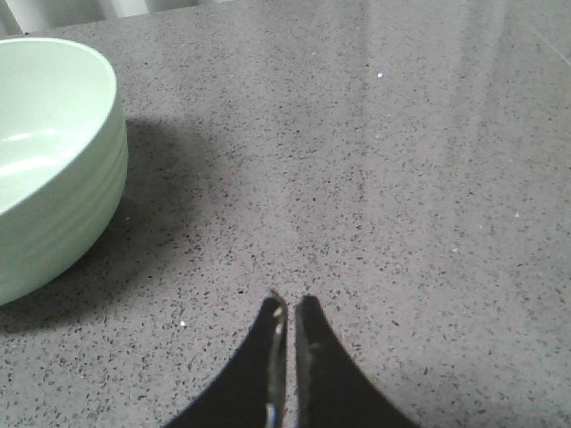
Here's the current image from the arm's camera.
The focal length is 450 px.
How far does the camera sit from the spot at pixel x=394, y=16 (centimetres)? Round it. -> 48
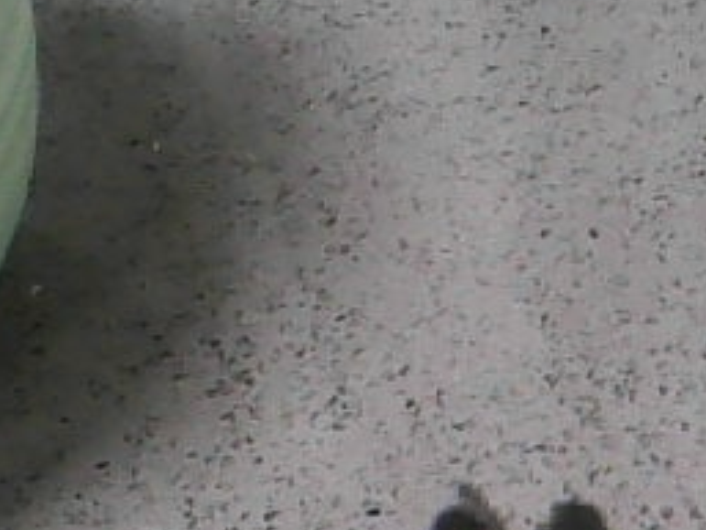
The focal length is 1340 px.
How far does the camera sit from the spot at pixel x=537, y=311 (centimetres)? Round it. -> 29
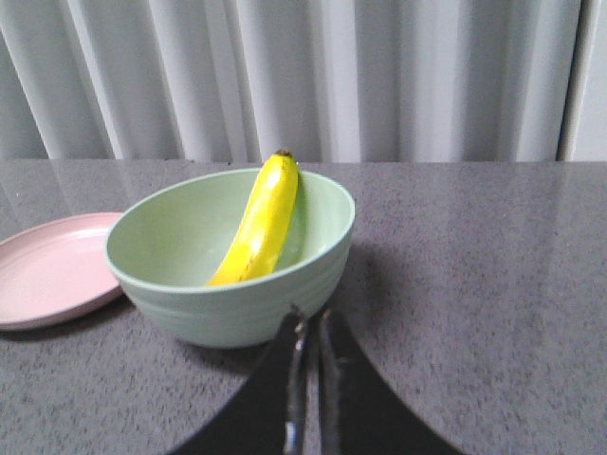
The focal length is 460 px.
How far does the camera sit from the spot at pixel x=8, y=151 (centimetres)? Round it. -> 90
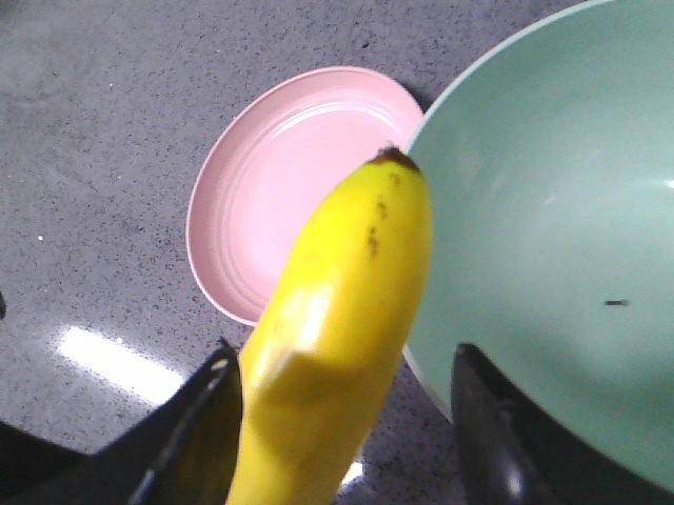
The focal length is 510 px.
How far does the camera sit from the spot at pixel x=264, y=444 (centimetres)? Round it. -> 13
